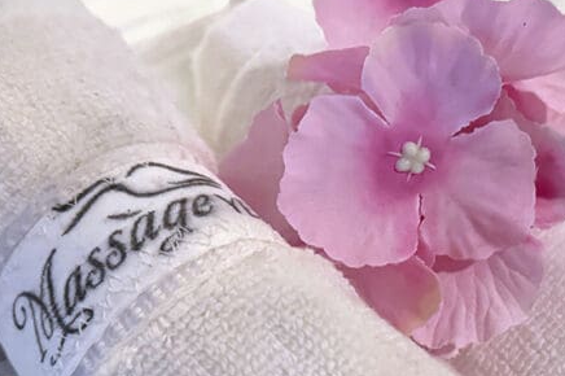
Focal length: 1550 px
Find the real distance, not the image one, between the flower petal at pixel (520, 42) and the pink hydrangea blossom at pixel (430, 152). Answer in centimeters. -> approximately 3.3 cm
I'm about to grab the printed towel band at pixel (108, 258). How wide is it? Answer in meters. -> approximately 0.025 m
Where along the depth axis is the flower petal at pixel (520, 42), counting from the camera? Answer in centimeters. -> approximately 33.9 cm
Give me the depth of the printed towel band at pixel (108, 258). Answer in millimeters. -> approximately 314 mm
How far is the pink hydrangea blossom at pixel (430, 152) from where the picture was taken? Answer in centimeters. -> approximately 33.1 cm
